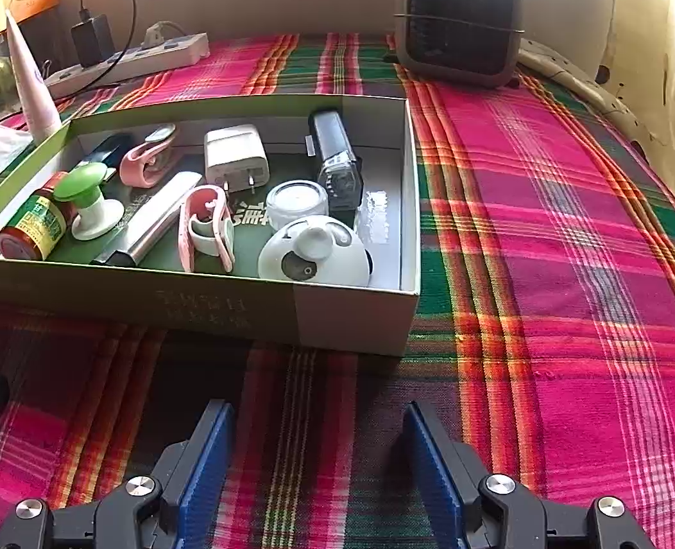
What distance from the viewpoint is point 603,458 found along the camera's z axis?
10.9 cm

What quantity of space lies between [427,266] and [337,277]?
46mm

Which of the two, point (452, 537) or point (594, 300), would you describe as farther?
point (594, 300)

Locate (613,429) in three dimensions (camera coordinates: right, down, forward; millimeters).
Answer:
(108, 56, 116)

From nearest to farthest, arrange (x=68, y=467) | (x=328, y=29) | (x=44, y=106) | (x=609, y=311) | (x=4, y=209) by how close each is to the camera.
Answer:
(x=68, y=467), (x=609, y=311), (x=4, y=209), (x=44, y=106), (x=328, y=29)

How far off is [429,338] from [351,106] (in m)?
0.144

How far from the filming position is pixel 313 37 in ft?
1.497

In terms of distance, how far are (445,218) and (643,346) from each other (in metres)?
0.118

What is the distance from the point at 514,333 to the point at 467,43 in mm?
285

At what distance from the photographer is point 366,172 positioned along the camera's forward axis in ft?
0.714

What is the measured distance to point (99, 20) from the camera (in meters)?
0.369

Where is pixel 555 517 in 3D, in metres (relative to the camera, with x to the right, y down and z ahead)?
(0.049, 0.051, 0.064)

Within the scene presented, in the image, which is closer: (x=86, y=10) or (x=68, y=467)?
(x=68, y=467)

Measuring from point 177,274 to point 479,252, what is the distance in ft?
0.432

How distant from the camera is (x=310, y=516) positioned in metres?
0.102

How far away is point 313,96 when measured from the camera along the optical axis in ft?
0.707

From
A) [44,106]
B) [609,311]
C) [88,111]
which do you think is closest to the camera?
[609,311]

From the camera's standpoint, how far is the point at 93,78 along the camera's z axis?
391mm

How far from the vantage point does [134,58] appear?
38.5cm

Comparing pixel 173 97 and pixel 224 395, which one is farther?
pixel 173 97

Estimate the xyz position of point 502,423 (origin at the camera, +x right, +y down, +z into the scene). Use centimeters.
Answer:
(5.8, 5.0, 12.2)

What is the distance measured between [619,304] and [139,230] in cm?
23.5

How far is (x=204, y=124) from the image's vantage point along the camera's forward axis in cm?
23.1
